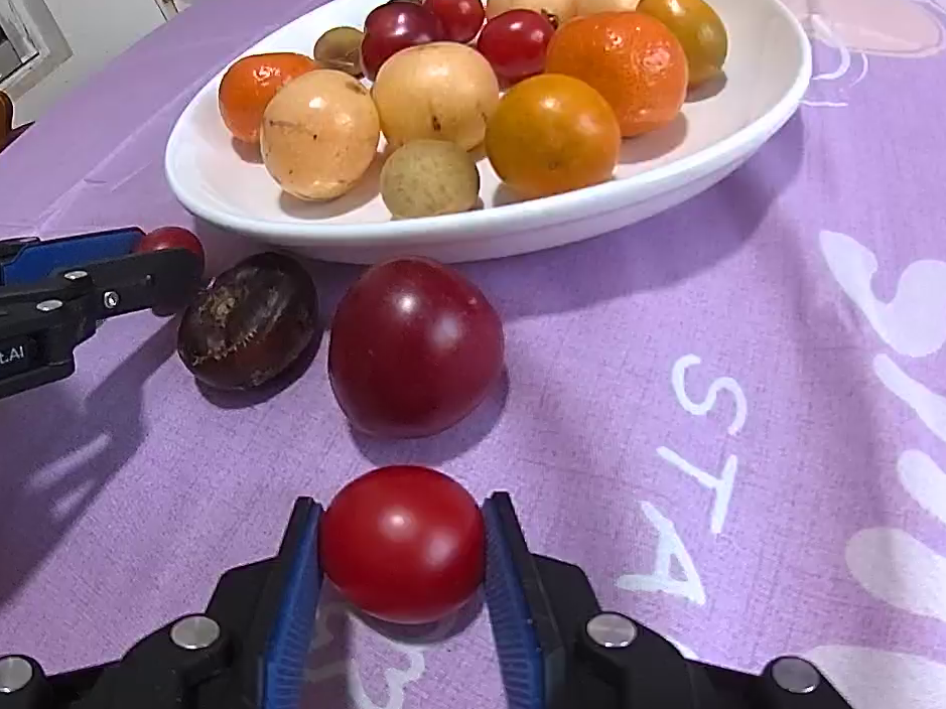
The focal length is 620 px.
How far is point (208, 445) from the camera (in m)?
0.17
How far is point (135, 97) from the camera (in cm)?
42.5
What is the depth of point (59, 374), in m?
0.14
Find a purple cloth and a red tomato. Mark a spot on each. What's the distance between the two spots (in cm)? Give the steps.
Purple cloth: pixel (876, 407), depth ≈ 11.4 cm
Red tomato: pixel (401, 535), depth ≈ 10.5 cm
Offset across the image ≈ 11.4 cm
Depth offset = 11.4 − 10.5 = 0.9 cm
Distance = √(offset across the image² + depth offset²) = √(11.4² + 0.9²) = 11.4 cm
